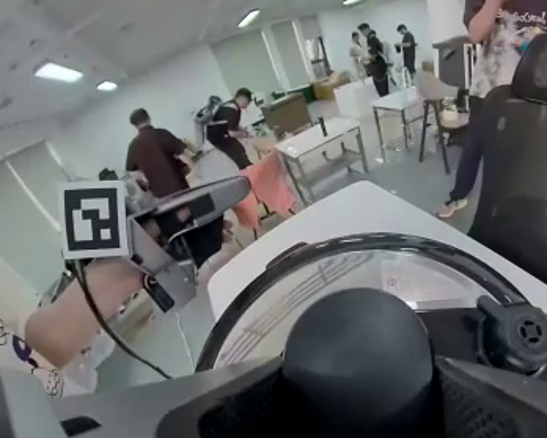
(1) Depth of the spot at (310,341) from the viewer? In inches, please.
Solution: 3.6 in.
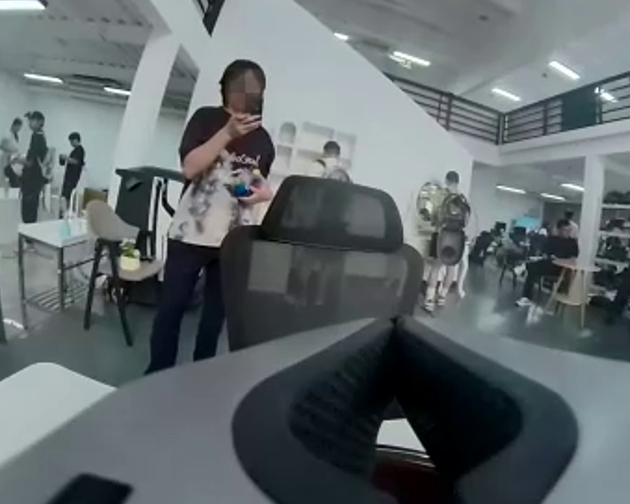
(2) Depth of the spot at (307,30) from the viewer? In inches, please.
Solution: 118.7 in.
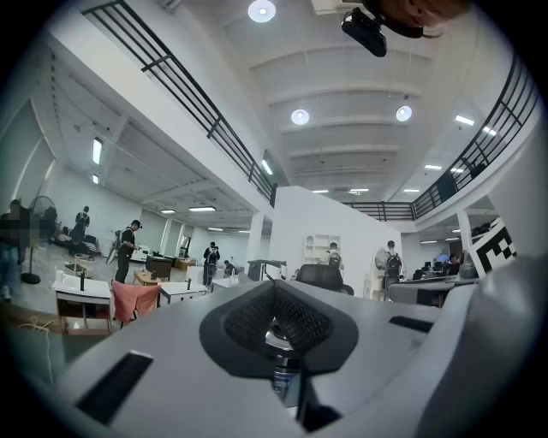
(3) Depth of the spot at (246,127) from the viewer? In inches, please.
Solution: 136.9 in.
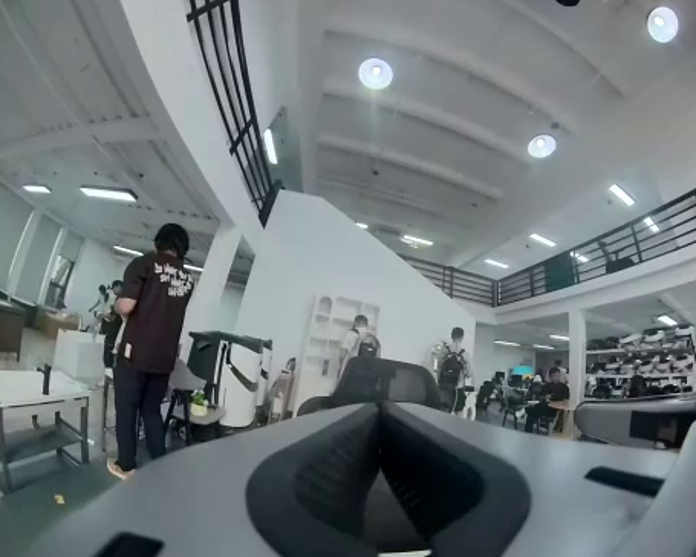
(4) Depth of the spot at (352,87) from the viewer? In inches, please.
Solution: 165.8 in.
